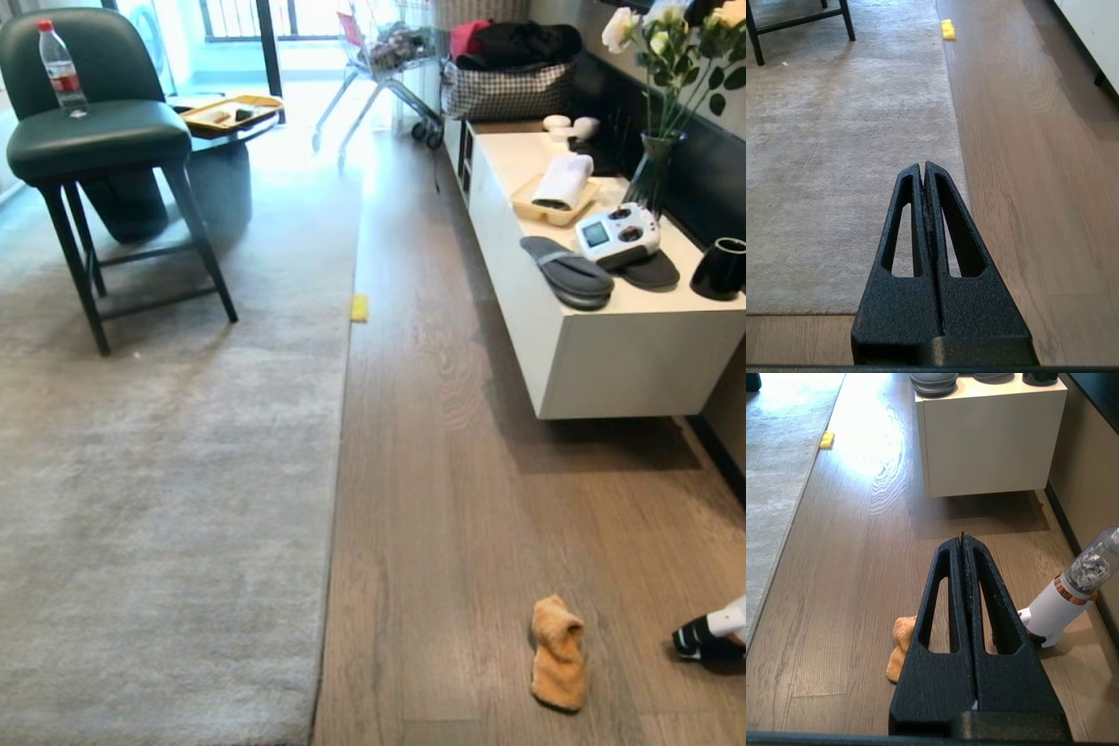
- I want to know how far the surface at column 865, row 221 is from the camera.
- about 859mm
- Along the viewing direction, how far away is the surface at column 861, row 199?
- about 898mm
- Please give distance of the surface at column 923, row 19 from the surface at column 772, row 102.
- about 826mm
- What's the distance to the surface at column 772, row 102 from the camera position?
- about 1134mm
- What's the spatial distance between the surface at column 840, row 84 and the surface at column 861, row 199?
- about 547mm
